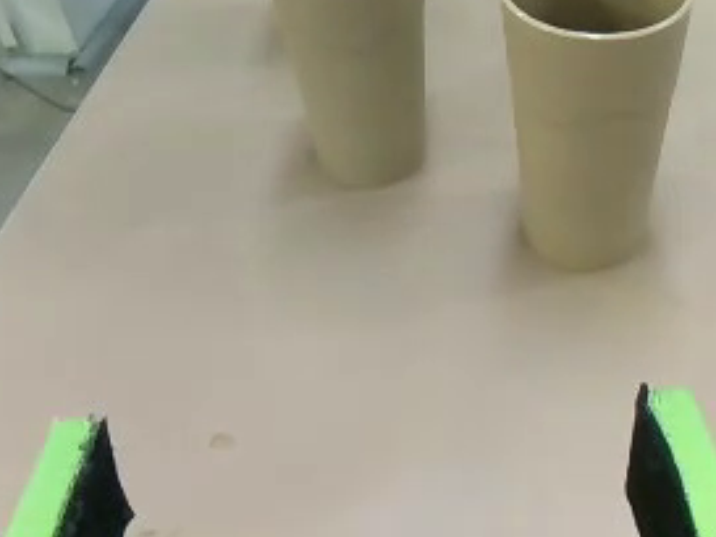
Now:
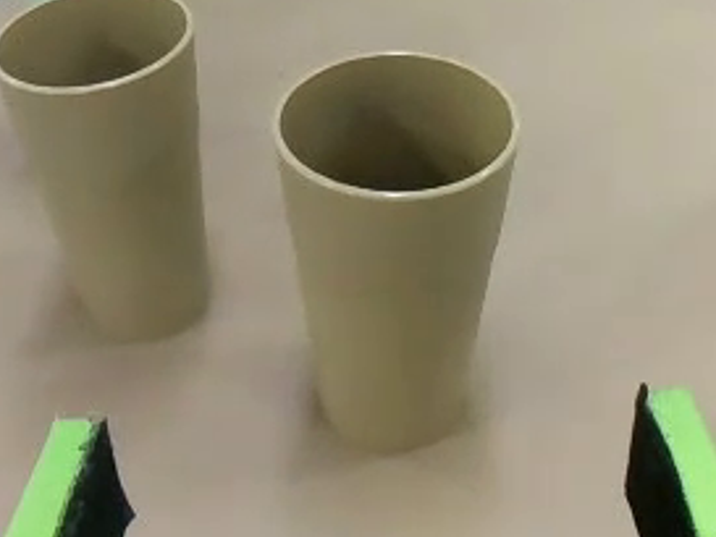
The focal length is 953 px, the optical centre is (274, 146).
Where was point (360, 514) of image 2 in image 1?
[560, 321]
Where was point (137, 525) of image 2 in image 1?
[375, 331]
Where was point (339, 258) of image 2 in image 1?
[553, 91]
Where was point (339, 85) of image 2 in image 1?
out of view
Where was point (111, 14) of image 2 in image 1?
out of view
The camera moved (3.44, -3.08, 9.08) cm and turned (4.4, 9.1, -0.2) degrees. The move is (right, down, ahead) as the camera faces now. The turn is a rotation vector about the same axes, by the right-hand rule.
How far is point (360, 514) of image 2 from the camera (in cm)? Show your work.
In image 1: (560, 321)
Lens distortion: too large to triangulate
Depth: about 38.2 cm
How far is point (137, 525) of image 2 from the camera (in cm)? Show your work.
In image 1: (375, 331)
Lens distortion: too large to triangulate
Depth: about 38.4 cm
